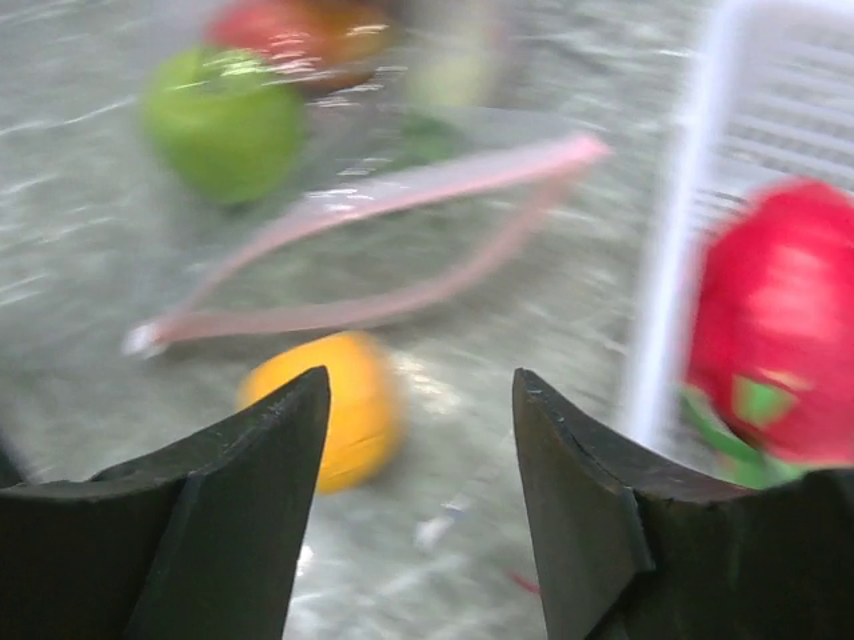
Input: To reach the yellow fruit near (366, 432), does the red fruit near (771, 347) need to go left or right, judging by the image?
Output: left
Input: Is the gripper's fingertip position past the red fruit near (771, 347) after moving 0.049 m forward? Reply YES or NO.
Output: YES
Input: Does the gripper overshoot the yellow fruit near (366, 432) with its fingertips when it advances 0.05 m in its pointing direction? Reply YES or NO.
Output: YES
